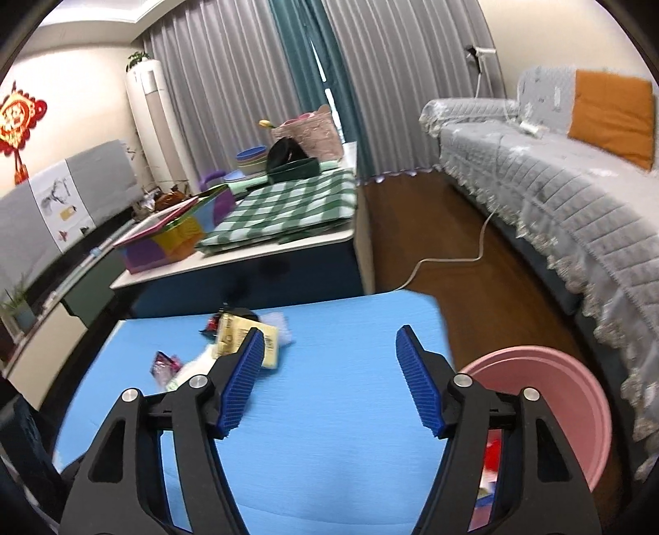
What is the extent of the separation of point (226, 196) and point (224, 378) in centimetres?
55.2

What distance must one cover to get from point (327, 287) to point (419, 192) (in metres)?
1.400

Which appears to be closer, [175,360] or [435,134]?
[175,360]

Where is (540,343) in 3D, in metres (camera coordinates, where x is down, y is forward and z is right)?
(0.192, 0.469, 0.555)

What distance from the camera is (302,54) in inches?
57.05

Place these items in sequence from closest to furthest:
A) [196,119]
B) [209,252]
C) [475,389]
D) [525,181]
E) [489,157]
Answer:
1. [475,389]
2. [209,252]
3. [525,181]
4. [489,157]
5. [196,119]

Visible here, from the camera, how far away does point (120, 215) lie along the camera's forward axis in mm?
1268

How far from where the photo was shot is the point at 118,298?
1.517 ft

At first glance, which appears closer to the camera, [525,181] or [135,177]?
[525,181]

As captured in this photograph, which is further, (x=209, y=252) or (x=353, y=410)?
(x=209, y=252)

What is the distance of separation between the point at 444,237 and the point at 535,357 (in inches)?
33.11

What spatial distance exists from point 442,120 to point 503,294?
1156 millimetres

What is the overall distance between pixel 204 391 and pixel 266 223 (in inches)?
13.39

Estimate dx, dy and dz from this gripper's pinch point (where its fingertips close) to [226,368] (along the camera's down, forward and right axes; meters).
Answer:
(-0.001, -0.048, -0.038)

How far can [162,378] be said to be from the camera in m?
0.260

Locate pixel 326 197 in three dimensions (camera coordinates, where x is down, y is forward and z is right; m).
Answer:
(-0.118, 0.396, -0.005)

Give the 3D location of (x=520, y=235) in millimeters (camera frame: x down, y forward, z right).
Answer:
(-107, 610, 588)

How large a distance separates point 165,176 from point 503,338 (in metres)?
2.294

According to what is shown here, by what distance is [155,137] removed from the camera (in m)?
1.458

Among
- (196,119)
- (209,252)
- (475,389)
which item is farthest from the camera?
(196,119)

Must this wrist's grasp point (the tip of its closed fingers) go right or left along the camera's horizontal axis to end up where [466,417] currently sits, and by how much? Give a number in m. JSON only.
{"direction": "right", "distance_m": 0.036}

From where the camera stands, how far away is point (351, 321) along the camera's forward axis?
1.089 feet

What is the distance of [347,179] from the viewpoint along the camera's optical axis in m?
0.451

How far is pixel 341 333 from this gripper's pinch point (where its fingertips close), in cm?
19.5

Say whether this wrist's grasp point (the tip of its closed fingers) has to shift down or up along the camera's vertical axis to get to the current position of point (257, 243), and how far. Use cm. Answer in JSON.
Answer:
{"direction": "up", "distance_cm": 7.7}

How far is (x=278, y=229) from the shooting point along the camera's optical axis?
0.344 meters

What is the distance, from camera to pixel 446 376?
0.242 ft
